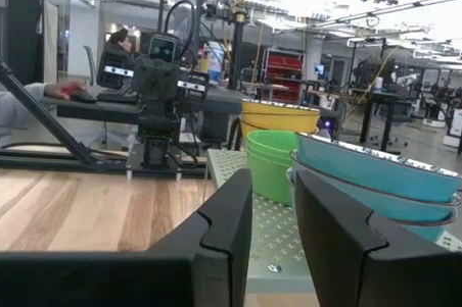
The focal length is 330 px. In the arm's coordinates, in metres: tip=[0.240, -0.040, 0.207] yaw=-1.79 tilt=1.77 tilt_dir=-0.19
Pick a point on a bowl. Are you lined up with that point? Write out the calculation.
Bowl: pixel (396, 174)
Spot straight below the gripper: below the image
Gap right in the image: about 0.090 m
Gap up in the image: about 0.097 m
Image right, in the arm's axes = (cos(yaw), sin(yaw)) = (cos(-1.79), sin(-1.79)) = (-0.217, -0.976)
Image up, in the arm's axes = (-sin(yaw), cos(yaw)) = (0.976, -0.217)
Move = gap right * image right + gap up * image up = 0.090 * (-0.217, -0.976) + 0.097 * (0.976, -0.217) = (0.075, -0.109) m
New position = tip + move = (0.240, -0.040) + (0.075, -0.109) = (0.315, -0.149) m
Length of the move = sqrt(0.075^2 + (-0.109)^2) = 0.132 m
Lined up (within 0.02 m)? 0.132 >= 0.02, so no
